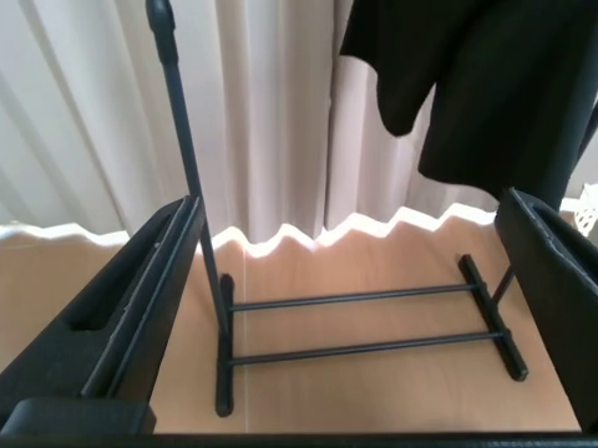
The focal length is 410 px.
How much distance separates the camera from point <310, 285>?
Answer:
About 50.5 inches.
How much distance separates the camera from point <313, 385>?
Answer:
About 41.2 inches.
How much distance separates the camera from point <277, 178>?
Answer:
About 49.8 inches.
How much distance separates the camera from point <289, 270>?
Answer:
About 52.4 inches.
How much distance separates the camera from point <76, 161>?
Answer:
About 46.1 inches.
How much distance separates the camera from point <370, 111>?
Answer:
About 45.5 inches.
